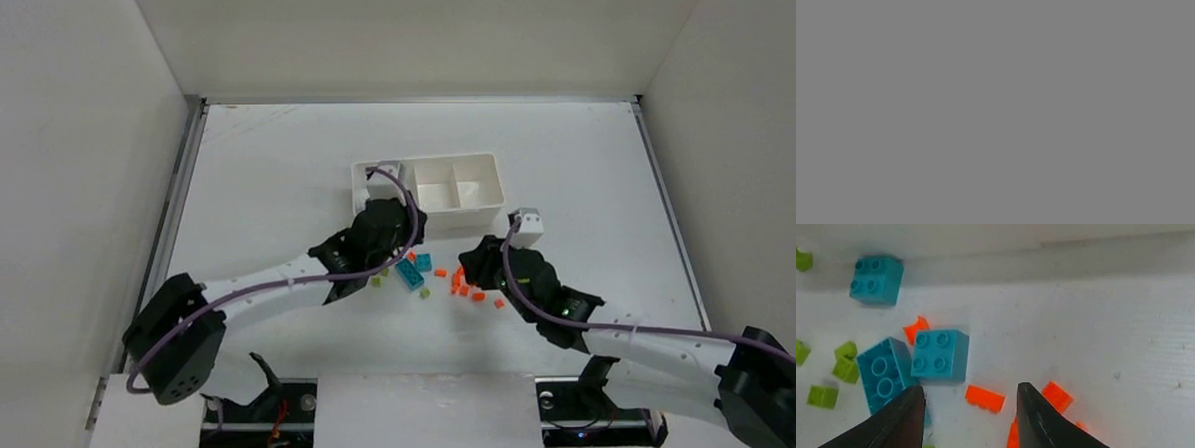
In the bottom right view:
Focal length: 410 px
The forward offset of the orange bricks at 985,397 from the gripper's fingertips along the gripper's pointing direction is 58 mm.
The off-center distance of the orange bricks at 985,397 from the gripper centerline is 6 mm to the right.
